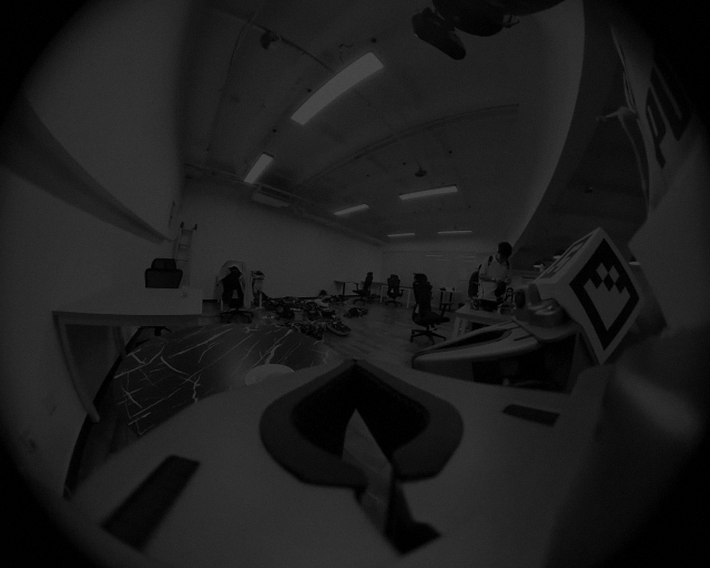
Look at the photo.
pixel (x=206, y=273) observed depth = 3.26 m
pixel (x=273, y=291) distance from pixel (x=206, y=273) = 1.83 m
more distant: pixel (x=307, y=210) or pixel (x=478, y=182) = pixel (x=307, y=210)
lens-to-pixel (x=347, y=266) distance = 6.61 m
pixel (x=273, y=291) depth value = 4.53 m
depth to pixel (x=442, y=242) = 5.87 m
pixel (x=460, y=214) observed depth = 5.29 m
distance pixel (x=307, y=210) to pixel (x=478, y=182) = 4.85 m
